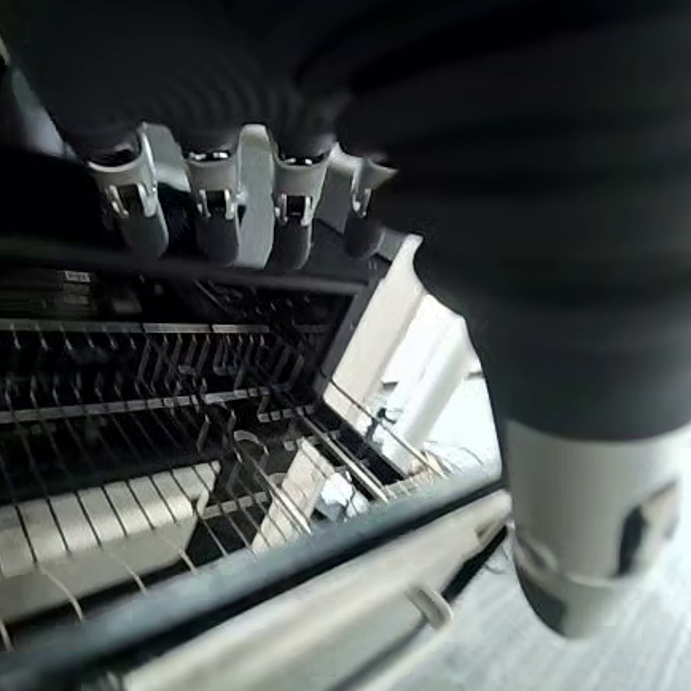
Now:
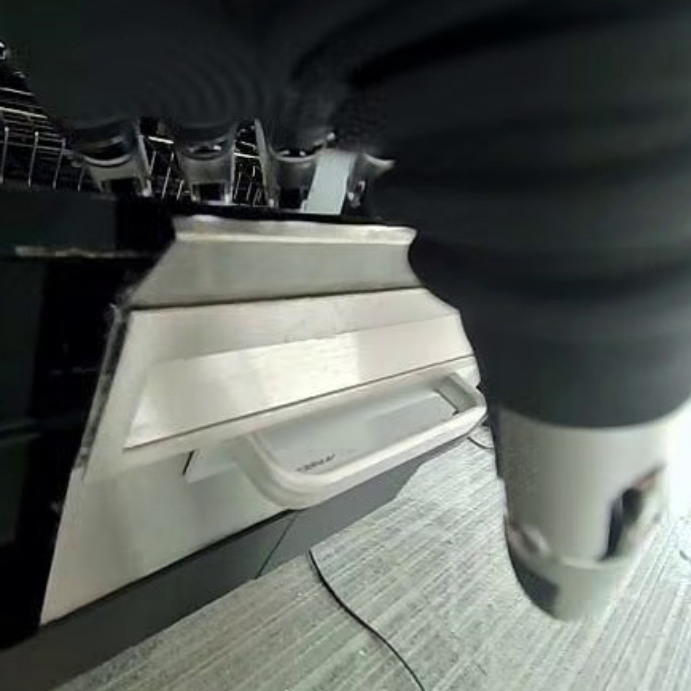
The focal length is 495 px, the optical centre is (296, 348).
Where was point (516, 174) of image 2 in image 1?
on the gripper
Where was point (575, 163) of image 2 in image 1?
on the gripper
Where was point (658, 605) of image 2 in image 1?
out of view
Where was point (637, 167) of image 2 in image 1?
on the gripper
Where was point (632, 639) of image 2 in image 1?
out of view
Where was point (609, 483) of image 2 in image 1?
on the gripper
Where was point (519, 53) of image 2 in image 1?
on the gripper
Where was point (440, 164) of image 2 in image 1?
on the gripper
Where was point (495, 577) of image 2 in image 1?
out of view
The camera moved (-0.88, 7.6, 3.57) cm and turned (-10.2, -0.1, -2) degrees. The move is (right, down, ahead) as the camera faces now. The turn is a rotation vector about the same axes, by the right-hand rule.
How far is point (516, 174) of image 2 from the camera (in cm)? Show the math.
Match in image 1: it moves with the camera, so can't triangulate
Depth by eye ≈ 5.7 cm
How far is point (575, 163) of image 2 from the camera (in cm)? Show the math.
Match in image 1: it moves with the camera, so can't triangulate
Depth by eye ≈ 5.4 cm
